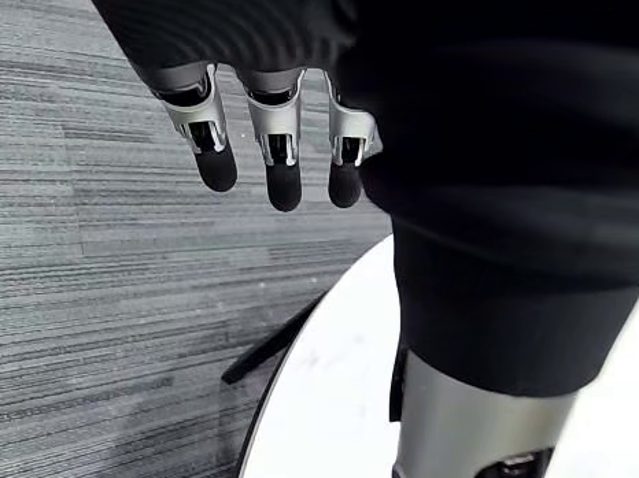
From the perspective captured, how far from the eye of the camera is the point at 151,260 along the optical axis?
2.231ft

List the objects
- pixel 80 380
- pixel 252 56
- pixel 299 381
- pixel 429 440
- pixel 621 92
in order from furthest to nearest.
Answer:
pixel 80 380
pixel 299 381
pixel 252 56
pixel 429 440
pixel 621 92

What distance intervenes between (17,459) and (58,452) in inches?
1.72

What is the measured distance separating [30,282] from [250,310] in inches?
11.99

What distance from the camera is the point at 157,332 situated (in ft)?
2.116

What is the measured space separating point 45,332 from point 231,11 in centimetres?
65.4

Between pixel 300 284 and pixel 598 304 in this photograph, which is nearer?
pixel 598 304

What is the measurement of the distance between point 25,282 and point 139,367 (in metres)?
0.193

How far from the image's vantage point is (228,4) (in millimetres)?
71

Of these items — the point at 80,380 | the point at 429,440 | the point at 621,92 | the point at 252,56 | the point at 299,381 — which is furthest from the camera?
the point at 80,380

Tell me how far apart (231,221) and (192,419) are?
1.088 feet

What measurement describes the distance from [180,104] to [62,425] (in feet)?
1.918

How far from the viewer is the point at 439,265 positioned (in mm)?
53

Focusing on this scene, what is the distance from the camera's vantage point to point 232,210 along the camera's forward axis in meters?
0.772

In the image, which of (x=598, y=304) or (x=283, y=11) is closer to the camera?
(x=598, y=304)

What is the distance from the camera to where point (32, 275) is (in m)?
0.624

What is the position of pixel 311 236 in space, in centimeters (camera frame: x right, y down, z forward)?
(-1.3, -0.5, 82.5)

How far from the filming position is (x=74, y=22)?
0.797 m

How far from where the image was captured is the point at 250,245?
757 mm

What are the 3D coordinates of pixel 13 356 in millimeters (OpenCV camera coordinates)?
(-398, 155, 577)

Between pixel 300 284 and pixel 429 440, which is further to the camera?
pixel 300 284

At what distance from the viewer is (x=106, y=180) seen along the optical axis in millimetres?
703

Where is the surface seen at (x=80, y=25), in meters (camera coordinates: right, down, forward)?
(-0.422, -0.380, 0.799)
